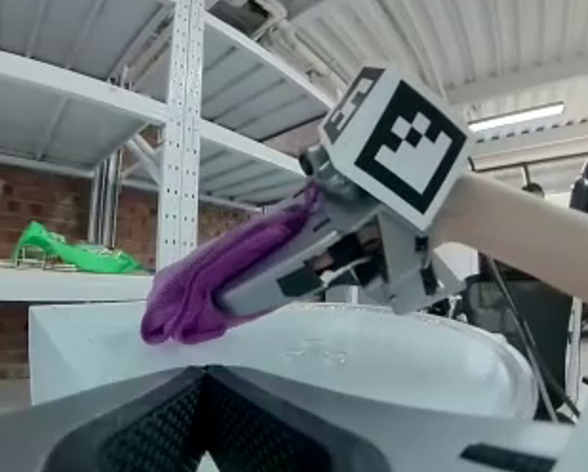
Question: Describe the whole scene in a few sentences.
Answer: A gripper with a black and white patterned cube mounted on it holds a piece of purple fabric above a large white surface. The dark jaws of another gripper show at the bottom of the view. Behind are white metal shelves with a bright green item on one of them, a brick wall and a pale ceiling with a light.

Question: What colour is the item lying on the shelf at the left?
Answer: It is bright green.

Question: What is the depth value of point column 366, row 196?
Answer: Approximately 16.8 cm.

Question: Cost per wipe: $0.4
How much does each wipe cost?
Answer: $0.4 per wipe

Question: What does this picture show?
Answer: It shows a gripper holding purple fabric in a room with white metal shelving, seen from just behind another gripper's dark jaws.

